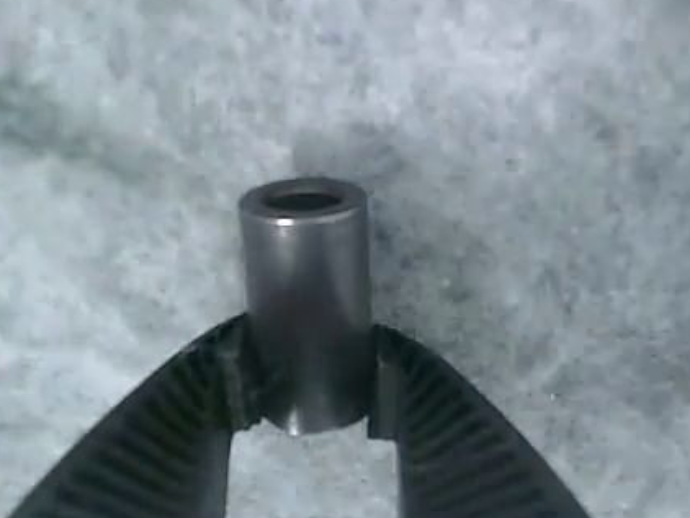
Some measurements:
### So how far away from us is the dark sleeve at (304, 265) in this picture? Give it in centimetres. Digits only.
10.1

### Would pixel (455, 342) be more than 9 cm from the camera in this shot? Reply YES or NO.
YES

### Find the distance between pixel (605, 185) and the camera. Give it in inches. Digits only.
4.6

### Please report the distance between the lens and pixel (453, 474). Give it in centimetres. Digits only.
9.2

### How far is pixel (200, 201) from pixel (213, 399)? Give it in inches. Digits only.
1.2

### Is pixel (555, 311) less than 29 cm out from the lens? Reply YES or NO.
YES

